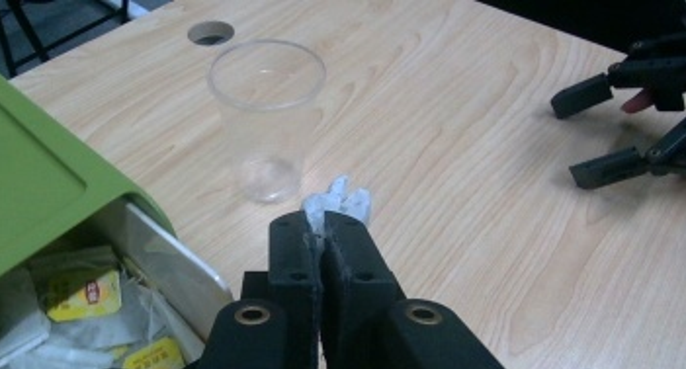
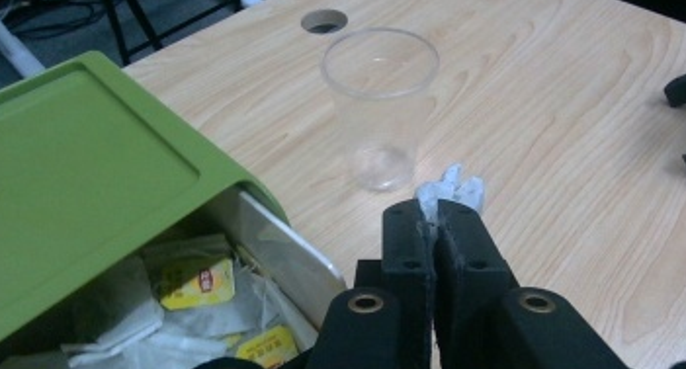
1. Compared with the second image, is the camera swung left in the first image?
no
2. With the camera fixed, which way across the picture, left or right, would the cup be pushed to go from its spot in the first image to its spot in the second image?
right
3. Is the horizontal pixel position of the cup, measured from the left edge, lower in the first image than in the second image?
yes
